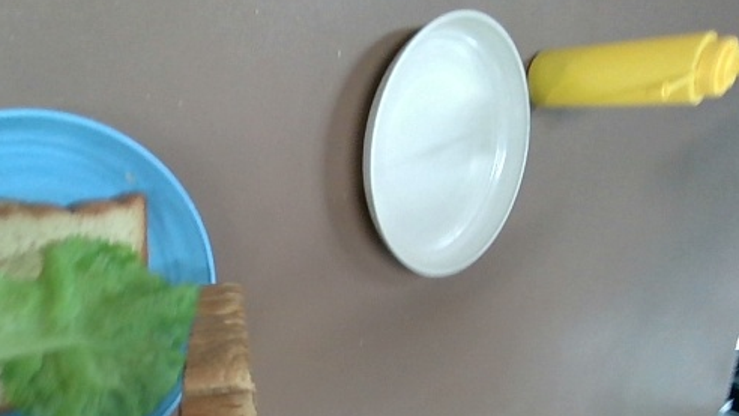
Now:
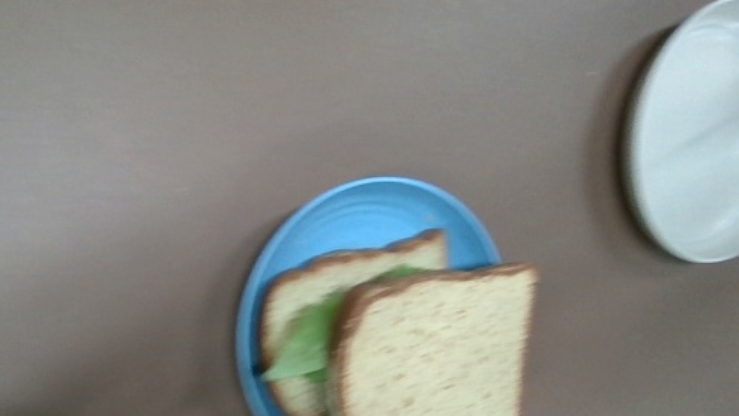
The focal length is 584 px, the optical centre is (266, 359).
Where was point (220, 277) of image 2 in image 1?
out of view
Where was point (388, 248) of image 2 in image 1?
[68, 206]
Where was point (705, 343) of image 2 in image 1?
[425, 354]
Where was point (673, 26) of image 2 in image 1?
[421, 28]
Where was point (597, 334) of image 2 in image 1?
[323, 336]
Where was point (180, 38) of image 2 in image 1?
out of view
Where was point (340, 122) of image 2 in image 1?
[12, 28]
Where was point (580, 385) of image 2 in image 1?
[302, 388]
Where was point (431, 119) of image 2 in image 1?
[145, 57]
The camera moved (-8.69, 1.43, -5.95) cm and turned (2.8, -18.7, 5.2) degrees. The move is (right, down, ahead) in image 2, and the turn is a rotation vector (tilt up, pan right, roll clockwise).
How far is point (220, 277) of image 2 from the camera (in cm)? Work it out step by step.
Same point in image 1: out of view, so can't triangulate
Depth ≈ 36.7 cm
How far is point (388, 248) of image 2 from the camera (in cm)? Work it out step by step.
Same point in image 1: (68, 206)
Lens distortion: small
Corrected for the turn = (68, 206) rotated by (-2.8, 18.7, -5.2) degrees = (256, 253)
Parallax in x = 256 - 388 = -132 px
Pixels from centre = 256 - 266 = -10 px
Depth = (focal length · move right - pixels from centre · move ahead) / parallax = (584 · (-8.69) - (-10) · (-5.95)) / (-132) = (-5074.96 - 59.5) / (-132) = -5134.46 / (-132) = 38.9 cm
